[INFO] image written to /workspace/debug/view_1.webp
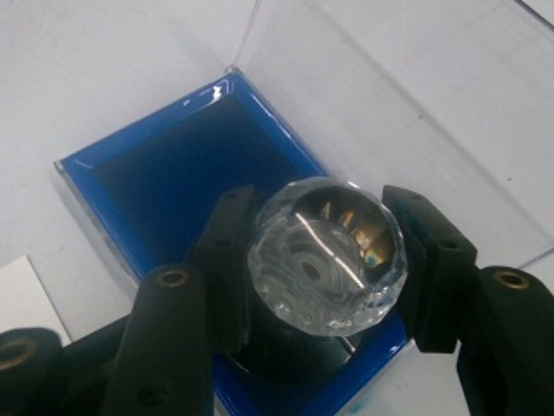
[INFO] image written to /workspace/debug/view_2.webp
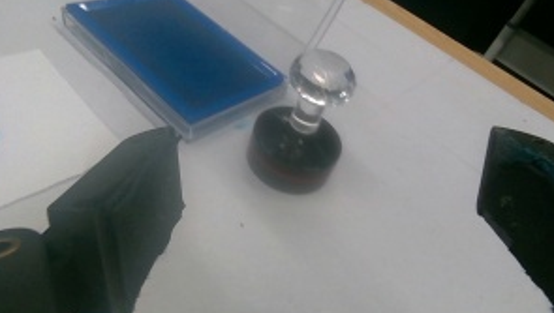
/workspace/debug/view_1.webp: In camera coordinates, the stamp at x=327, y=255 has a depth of 0.08 metres.
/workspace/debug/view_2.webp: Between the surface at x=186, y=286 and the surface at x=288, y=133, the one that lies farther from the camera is the surface at x=288, y=133.
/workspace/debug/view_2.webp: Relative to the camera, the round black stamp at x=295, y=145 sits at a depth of 0.22 metres.
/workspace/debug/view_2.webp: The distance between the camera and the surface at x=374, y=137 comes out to 0.29 metres.
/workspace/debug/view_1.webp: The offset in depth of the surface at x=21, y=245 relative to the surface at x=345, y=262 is 0.06 metres.
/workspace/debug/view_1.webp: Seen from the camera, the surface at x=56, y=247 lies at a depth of 0.15 metres.
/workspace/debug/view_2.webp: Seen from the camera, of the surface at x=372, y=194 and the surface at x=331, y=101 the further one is the surface at x=372, y=194.
